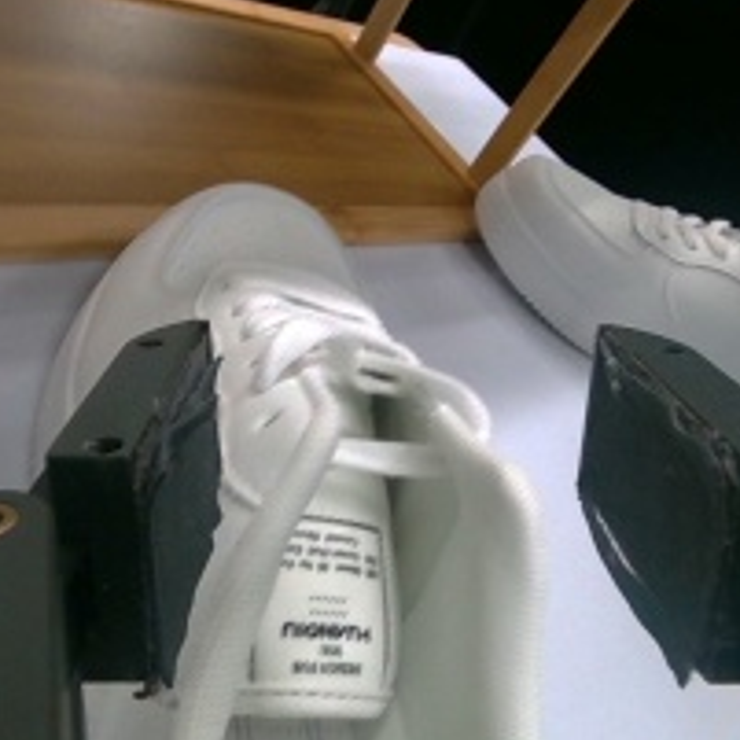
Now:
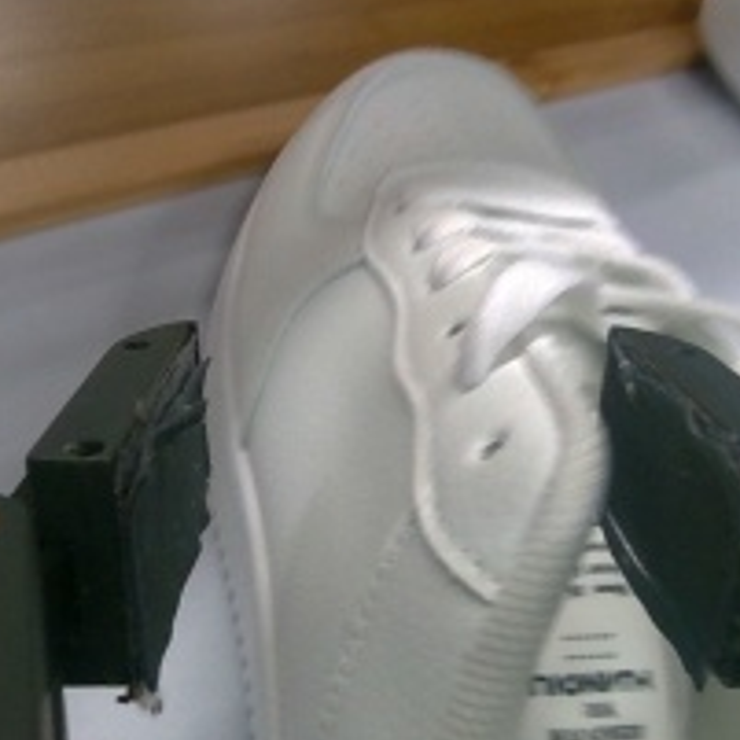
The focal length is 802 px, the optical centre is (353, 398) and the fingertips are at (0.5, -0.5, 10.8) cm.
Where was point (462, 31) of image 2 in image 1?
[290, 179]
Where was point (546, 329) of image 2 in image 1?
[315, 363]
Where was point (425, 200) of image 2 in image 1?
[244, 284]
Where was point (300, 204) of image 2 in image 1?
[147, 277]
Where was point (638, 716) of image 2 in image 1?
[357, 657]
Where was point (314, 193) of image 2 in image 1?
[160, 271]
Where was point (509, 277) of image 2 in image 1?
[292, 327]
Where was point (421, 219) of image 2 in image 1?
[240, 295]
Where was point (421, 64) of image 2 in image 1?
[255, 193]
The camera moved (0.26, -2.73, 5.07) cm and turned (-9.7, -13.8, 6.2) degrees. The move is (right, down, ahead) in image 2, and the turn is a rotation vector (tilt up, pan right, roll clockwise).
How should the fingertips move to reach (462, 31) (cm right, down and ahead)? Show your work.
Same point in image 1: (290, 179)
Lens distortion: small, but the shift is too small to rely on once the turn is undone
Estimated depth ≈ 33.0 cm
Right of the camera = (x - centre x) × depth / focal length = (462 - 353) × 33.0 / 802 = 4.5 cm
Down from the camera = (y - centre y) × depth / focal length = (31 - 398) × 33.0 / 802 = -15.1 cm
Offset = (right, down, depth) - fingertips = (4.5, -15.1, 33.0) - (0.5, -0.5, 10.8) = (4.0, -14.6, 22.2) cm
If I closed now, would that point be between the fingertips? no
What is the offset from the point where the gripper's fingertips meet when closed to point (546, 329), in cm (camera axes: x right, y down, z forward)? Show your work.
Same point in image 1: (315, 363)
Lens distortion: small
Without the rotation = (315, 363) rotated by (9.7, 13.8, -6.2) degrees = (500, 216)
Disparity in y = 216 - 329 = -113 px
Pixels from centre = 216 - 398 = -182 px
Depth = (focal length × move down - pixels from centre × move ahead) / disparity = (802 × (-2.73) - (-182) × 5.07) / (-113) = (-2189.46 - (-922.74)) / (-113) = -1266.72 / (-113) = 11.2 cm
Right of the camera = (x - centre x) × depth / focal length = (546 - 353) × 11.2 / 802 = 2.7 cm
Down from the camera = (y - centre y) × depth / focal length = (329 - 398) × 11.2 / 802 = -1.0 cm
Offset = (right, down, depth) - fingertips = (2.7, -1.0, 11.2) - (0.5, -0.5, 10.8) = (2.2, -0.5, 0.4) cm
If I closed now, would that point be between the fingertips? maybe
